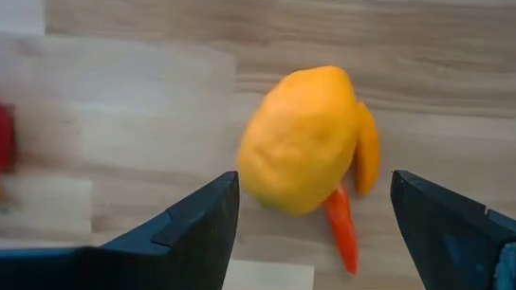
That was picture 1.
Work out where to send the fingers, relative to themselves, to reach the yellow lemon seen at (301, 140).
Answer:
0.007 metres left, 0.004 metres up and 0.031 metres forward, gripper frame.
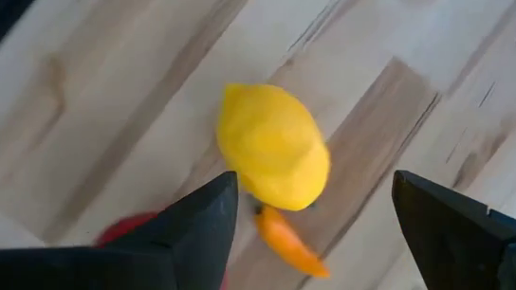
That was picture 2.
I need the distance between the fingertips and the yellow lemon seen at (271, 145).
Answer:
Close to 0.035 metres.
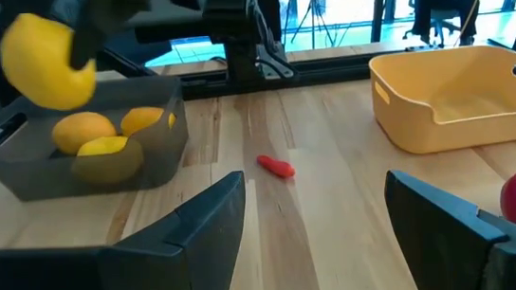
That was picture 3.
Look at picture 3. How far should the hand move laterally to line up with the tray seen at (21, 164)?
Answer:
Close to 0.283 metres left.
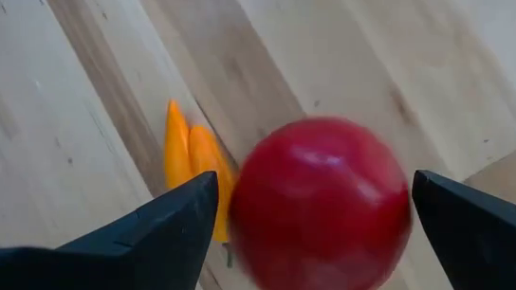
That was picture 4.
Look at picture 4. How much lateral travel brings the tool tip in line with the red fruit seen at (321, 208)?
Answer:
Should be 0.002 metres left.
